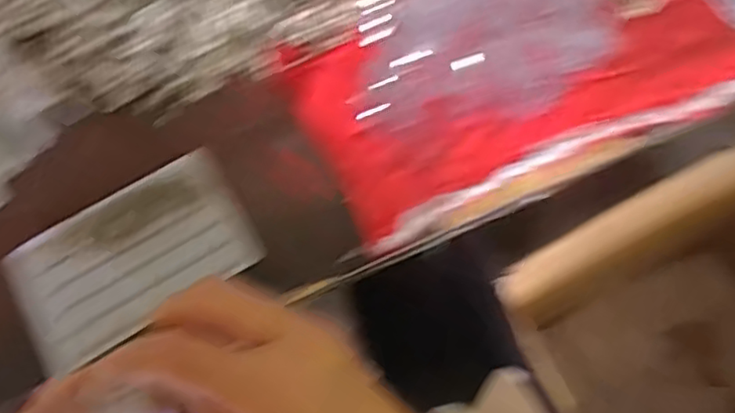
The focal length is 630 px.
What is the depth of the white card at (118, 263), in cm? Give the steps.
Edge pixels: (24, 321), (234, 198)
True size ≈ 15.6 cm
Size in pixels = √((234 - 24)² + (321 - 198)²) = 243 px
Depth = focal length × true size / size in pixels = 630 × 15.6 / 243 = 40.4 cm
